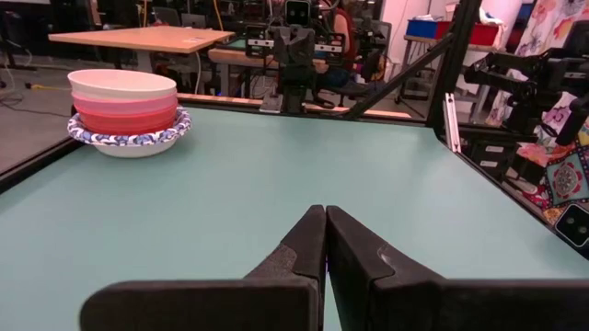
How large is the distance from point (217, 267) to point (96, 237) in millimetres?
139

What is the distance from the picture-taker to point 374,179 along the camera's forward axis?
0.502m

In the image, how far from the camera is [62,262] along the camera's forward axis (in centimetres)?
28.1

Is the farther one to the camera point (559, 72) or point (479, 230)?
point (559, 72)

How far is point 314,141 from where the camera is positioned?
63.1 cm

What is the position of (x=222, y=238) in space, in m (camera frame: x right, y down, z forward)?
(-0.085, 0.080, 0.336)

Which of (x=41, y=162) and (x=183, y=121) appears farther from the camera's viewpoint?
(x=183, y=121)

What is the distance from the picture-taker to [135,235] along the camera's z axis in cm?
32.5

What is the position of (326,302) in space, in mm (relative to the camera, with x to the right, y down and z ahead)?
(26, 123, 271)

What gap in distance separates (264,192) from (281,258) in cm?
37.1

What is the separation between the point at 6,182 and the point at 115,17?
417.4cm

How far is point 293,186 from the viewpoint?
0.459 meters

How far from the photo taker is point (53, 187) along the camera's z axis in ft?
1.296

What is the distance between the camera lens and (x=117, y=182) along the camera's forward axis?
423 mm

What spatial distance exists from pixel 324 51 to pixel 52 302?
0.534 metres

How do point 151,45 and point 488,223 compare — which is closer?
point 488,223

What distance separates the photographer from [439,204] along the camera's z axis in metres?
0.451

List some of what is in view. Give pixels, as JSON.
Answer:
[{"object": "off-white bowl", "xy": [121, 83]}]
